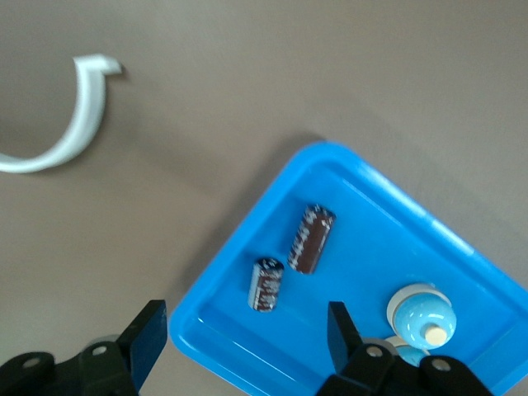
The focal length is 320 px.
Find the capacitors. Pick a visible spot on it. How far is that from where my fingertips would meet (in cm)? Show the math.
Where the fingertips would meet: at (246, 322), depth ~ 16.4 cm
Capacitors: at (267, 285), depth ~ 31.0 cm
Forward = object depth - fingertip depth = 31.0 - 16.4 = 14.6 cm
Right of the fingertips ~ 1.1 cm
Down from the fingertips ~ 1.9 cm
Straight-line distance = sqrt(forward**2 + right**2 + down**2) = sqrt(14.6**2 + 1.1**2 + 1.9**2) = 14.8 cm
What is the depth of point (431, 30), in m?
0.273
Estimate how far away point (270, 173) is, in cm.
30.9
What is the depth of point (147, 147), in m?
0.305
